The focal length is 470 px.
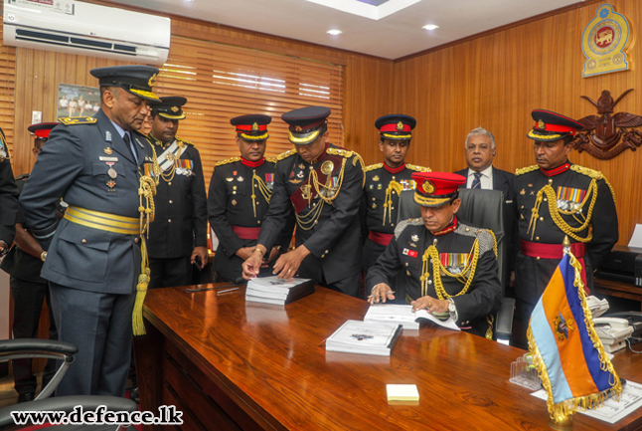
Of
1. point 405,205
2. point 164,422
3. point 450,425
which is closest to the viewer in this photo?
point 450,425

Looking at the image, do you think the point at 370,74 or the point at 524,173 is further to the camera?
the point at 370,74

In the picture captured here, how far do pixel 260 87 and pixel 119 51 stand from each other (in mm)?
1426

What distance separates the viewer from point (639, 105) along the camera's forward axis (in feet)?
11.1

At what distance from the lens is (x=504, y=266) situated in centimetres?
232

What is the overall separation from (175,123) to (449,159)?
296 cm

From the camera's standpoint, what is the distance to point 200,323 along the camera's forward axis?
1.75m

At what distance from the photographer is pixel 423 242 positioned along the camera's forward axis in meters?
2.26

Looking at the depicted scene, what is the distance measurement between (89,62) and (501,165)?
3.76 meters

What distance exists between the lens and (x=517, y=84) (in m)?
4.23

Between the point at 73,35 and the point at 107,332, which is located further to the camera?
the point at 73,35

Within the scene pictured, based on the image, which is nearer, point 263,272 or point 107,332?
point 107,332

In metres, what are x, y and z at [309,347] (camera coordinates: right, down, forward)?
(-0.04, 0.42, 1.47)

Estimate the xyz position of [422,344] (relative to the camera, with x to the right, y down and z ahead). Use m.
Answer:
(0.33, 0.42, 1.51)

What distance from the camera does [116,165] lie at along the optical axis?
6.69 feet

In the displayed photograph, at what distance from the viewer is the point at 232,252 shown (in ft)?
10.2

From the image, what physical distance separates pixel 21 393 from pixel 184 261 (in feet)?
4.12

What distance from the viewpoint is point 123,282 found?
2023mm

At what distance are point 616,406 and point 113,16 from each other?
3970 mm

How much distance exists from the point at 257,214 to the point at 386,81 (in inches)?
119

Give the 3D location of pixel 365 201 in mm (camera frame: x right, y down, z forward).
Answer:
(310, -98, 3264)

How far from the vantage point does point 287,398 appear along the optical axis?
1.12 m

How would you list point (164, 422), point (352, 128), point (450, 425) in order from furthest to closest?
point (352, 128)
point (164, 422)
point (450, 425)
